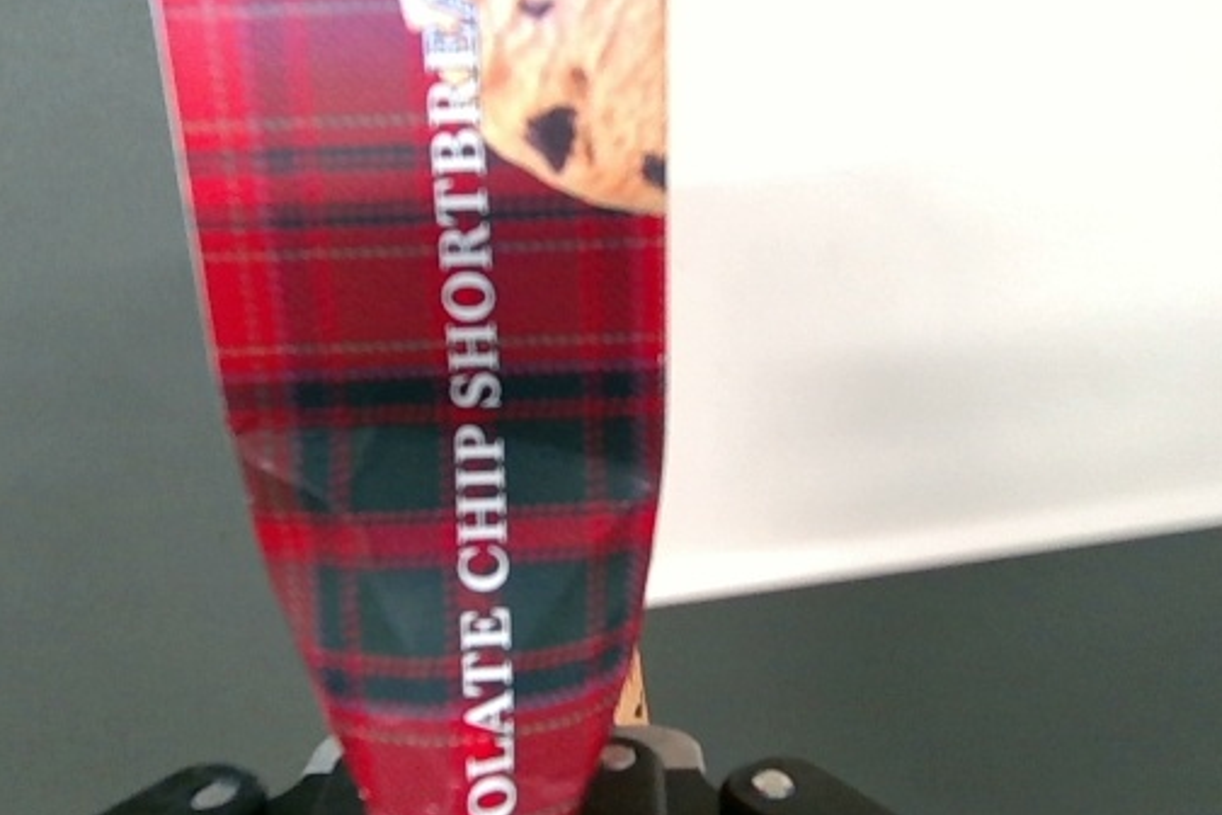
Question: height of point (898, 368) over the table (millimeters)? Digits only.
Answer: 0

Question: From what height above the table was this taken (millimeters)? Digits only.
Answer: 364

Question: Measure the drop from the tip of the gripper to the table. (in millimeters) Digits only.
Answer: 212

